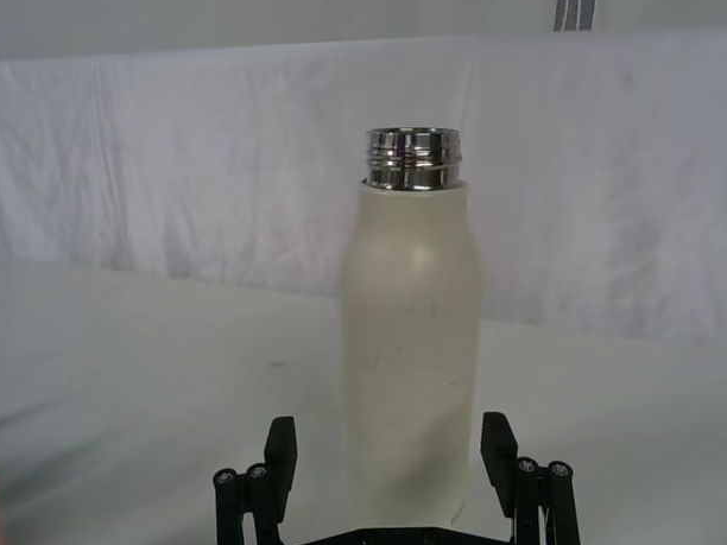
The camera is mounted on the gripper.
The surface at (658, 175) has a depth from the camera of 49.4 cm.
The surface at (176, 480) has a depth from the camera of 32.3 cm.
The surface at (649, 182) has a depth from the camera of 49.9 cm.
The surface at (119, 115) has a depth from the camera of 68.4 cm.
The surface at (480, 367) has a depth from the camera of 45.9 cm.
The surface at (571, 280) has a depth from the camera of 55.7 cm.
